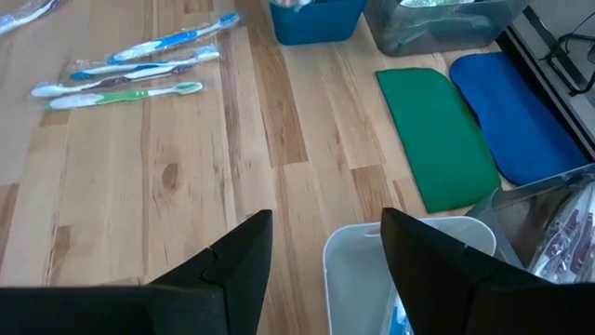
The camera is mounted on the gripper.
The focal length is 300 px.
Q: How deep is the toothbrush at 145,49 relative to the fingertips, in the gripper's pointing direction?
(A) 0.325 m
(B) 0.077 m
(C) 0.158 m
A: A
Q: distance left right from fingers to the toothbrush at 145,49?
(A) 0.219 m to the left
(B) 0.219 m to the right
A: A
